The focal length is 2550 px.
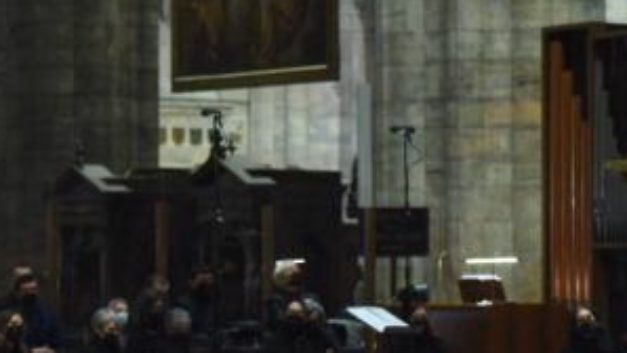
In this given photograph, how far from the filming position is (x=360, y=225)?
22708 millimetres

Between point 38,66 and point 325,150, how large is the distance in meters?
12.8

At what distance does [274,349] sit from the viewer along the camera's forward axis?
1683 centimetres

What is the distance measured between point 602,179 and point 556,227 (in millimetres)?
611

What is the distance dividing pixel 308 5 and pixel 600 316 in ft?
22.3

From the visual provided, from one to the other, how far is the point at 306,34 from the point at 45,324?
7274 mm

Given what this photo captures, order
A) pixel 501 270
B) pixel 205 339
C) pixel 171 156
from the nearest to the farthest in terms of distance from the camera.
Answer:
pixel 205 339 < pixel 501 270 < pixel 171 156

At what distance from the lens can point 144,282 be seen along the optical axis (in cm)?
2497

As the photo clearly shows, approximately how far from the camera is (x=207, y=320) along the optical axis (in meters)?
18.5

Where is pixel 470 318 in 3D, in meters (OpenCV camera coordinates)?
(1.15, 1.04, 18.80)

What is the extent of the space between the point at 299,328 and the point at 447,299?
199 inches

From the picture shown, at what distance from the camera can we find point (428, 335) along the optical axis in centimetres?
1758

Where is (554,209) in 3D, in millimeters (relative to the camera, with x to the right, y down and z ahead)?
(1841, 248, 19651)

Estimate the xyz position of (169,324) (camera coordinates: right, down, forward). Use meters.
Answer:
(-0.97, 1.00, 17.27)

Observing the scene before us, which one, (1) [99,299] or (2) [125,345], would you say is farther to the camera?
(1) [99,299]

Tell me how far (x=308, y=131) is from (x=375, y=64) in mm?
15928

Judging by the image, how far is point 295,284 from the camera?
18.0 m

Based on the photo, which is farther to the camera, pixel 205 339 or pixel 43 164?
pixel 43 164

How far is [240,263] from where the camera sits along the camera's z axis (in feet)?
80.2

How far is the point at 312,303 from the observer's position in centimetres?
1727

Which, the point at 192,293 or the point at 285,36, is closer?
the point at 192,293

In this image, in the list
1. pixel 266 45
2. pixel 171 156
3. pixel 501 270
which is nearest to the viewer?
pixel 501 270

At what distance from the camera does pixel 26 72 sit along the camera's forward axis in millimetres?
26046
